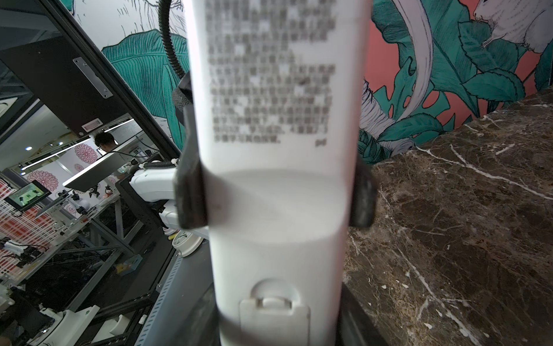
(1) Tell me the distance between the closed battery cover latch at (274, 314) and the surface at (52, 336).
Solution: Approximately 96.7 cm.
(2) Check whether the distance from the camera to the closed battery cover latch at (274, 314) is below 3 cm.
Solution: Nope.
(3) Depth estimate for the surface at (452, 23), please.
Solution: Approximately 47.4 cm.
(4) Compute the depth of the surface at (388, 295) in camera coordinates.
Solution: Approximately 31.5 cm.
